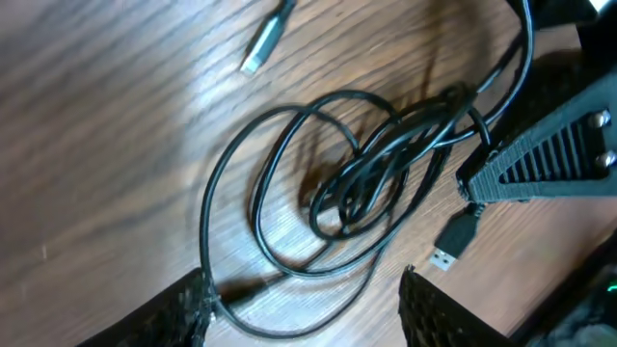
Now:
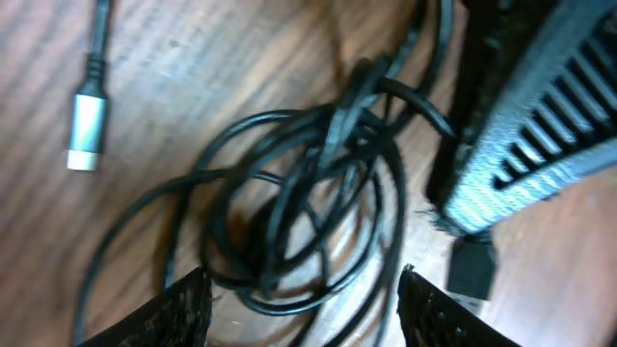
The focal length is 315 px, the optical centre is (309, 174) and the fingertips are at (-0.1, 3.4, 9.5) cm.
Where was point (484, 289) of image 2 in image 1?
[460, 250]
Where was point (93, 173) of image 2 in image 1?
[249, 77]
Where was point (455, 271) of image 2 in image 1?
[448, 232]
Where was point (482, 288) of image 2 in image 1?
[459, 249]
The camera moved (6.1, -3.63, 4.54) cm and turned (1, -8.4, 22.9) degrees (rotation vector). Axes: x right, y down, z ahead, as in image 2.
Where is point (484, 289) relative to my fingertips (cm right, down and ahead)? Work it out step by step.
In image 1: (460, 250)
Lens distortion: small
Corrected for the turn = (460, 250) rotated by (-1, 8.4, -22.9) degrees = (542, 182)
Shift in y = 182 - 289 = -107 px
Pixels from centre = 182 - 174 = 8 px
Depth = (focal length · move down - pixels from centre · move ahead) / shift = (315 · (-3.63) - 8 · 4.54) / (-107) = (-1143.45 - 36.32) / (-107) = -1179.77 / (-107) = 11.0 cm
Right of the camera = (x - centre x) · depth / focal length = (484 - 309) · 11.0 / 315 = 6.1 cm
Down from the camera = (y - centre y) · depth / focal length = (289 - 174) · 11.0 / 315 = 4.0 cm
From the fingertips = (right, down, depth) - fingertips = (6.1, 4.0, 11.0) - (-0.1, 3.4, 9.5) = (6.2, 0.6, 1.5) cm
Between the fingers? no
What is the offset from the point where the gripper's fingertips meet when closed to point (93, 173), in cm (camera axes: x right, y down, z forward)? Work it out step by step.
In image 1: (249, 77)
Lens distortion: small
Corrected for the turn = (249, 77) rotated by (-1, 8.4, -22.9) degrees = (264, 106)
Shift in x = 264 - 93 = 171 px
Pixels from centre = 264 - 309 = -45 px
Depth = (focal length · move right - pixels from centre · move ahead) / shift = (315 · 6.1 - (-45) · 4.54) / 171 = (1921.5 - (-204.3)) / 171 = 2125.8 / 171 = 12.4 cm
Right of the camera ≈ -8.7 cm
Down from the camera ≈ 0.0 cm
From the fingertips = (right, down, depth) - fingertips = (-8.7, 0.0, 12.4) - (-0.1, 3.4, 9.5) = (-8.6, -3.4, 2.9) cm
Between the fingers? no
